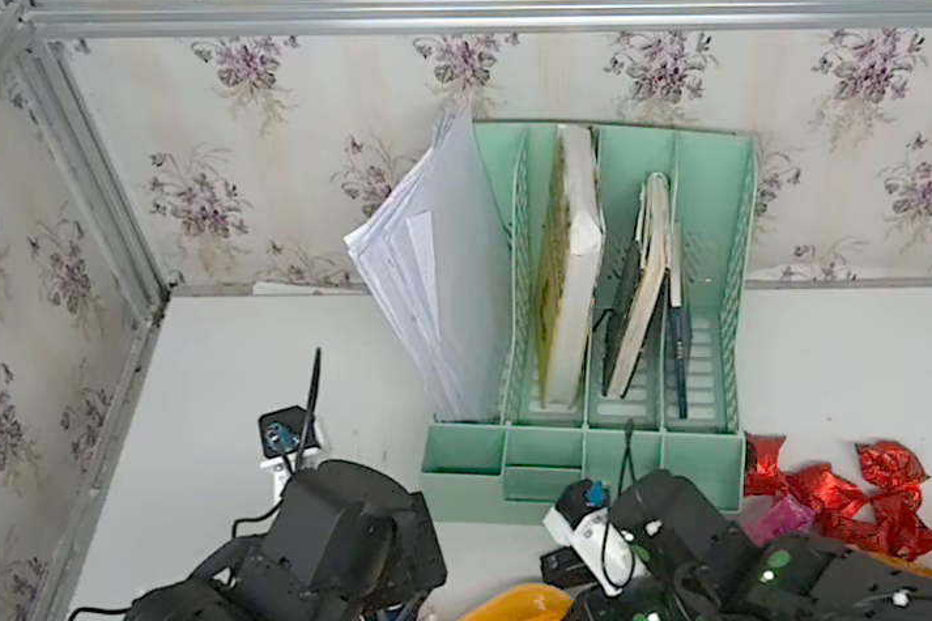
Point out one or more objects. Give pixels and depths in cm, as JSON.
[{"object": "dark notebooks in organizer", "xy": [649, 283], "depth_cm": 97.7}, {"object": "white book in organizer", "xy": [575, 225], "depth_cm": 90.9}, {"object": "white paper stack", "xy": [434, 250], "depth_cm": 92.0}]
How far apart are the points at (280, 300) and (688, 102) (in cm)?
57.5
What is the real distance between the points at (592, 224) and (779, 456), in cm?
33.5
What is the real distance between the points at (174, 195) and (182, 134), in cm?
8.8
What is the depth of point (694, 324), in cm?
118.9
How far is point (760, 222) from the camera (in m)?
1.218
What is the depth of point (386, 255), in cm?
87.6
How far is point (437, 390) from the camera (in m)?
0.992
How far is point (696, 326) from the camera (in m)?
1.193
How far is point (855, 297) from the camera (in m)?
1.255
